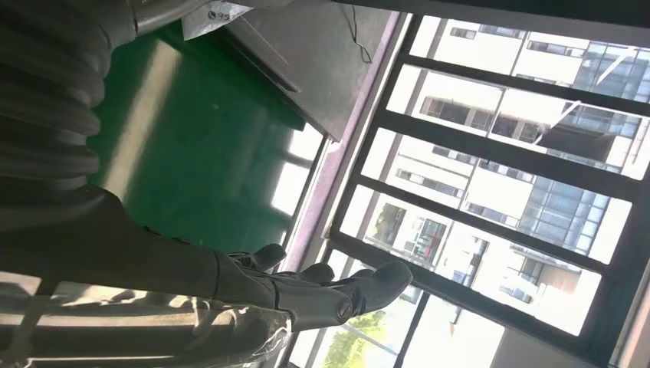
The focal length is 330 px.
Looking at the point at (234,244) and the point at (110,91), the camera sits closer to the point at (110,91).
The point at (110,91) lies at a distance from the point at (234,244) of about 36.3 centimeters.
